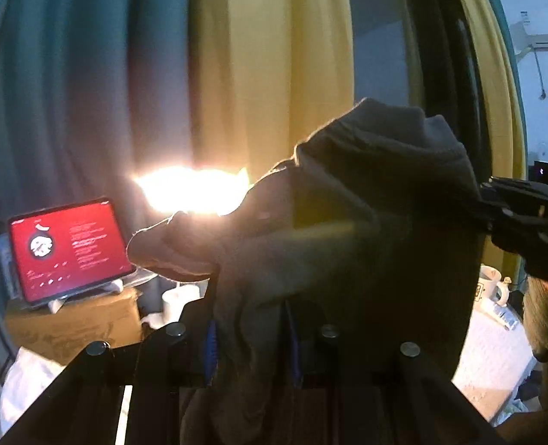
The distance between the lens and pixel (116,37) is 0.328 m.
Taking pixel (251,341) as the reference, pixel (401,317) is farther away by 0.024 m.
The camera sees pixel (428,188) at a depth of 0.124 m.
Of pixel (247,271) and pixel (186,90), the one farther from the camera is pixel (186,90).
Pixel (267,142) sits 0.539 m from the camera.
